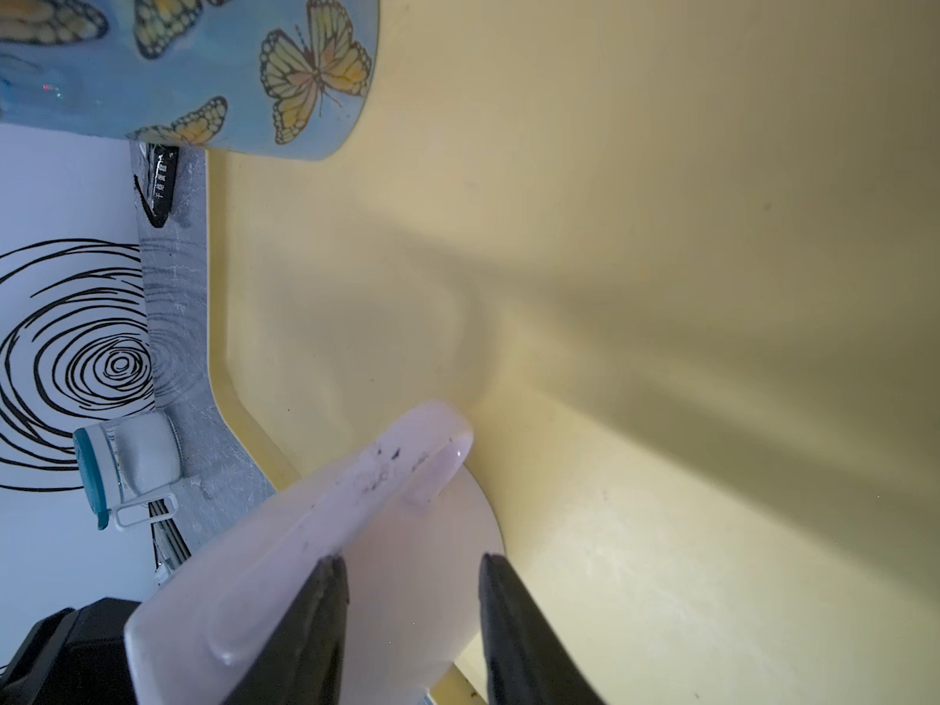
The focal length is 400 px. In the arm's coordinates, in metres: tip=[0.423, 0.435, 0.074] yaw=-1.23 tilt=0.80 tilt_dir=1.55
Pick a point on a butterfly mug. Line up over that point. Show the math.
Butterfly mug: at (230, 74)
Where the gripper would land: (521, 483)
Offset right in the picture ≈ -0.071 m
Offset up in the picture ≈ 0.120 m
Picture right, in the arm's axes = (cos(yaw), sin(yaw)) = (cos(-1.23), sin(-1.23)) = (0.334, -0.942)
Picture up, in the arm's axes = (-sin(yaw), cos(yaw)) = (0.942, 0.334)
Move = offset right × picture right + offset up × picture up = -0.071 × (0.334, -0.942) + 0.120 × (0.942, 0.334) = (0.089, 0.107) m
Goal = tip + move = (0.423, 0.435) + (0.089, 0.107) = (0.512, 0.542) m
Length of the move = √(0.089² + 0.107²) = 0.139 m
Lined up to begin with (within 0.02 m)? 0.139 ≥ 0.02, so no
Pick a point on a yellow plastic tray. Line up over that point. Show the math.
Yellow plastic tray: at (637, 231)
Where the gripper would land: (521, 483)
Offset right in the picture ≈ 0.029 m
Offset up in the picture ≈ 0.075 m
Picture right, in the arm's axes = (cos(yaw), sin(yaw)) = (cos(-1.23), sin(-1.23)) = (0.334, -0.942)
Picture up, in the arm's axes = (-sin(yaw), cos(yaw)) = (0.942, 0.334)
Move = offset right × picture right + offset up × picture up = 0.029 × (0.334, -0.942) + 0.075 × (0.942, 0.334) = (0.080, -0.002) m
Goal = tip + move = (0.423, 0.435) + (0.080, -0.002) = (0.503, 0.433) m
Length of the move = √(0.080² + (-0.002)²) = 0.080 m
Lined up to begin with (within 0.02 m)? 0.080 ≥ 0.02, so no
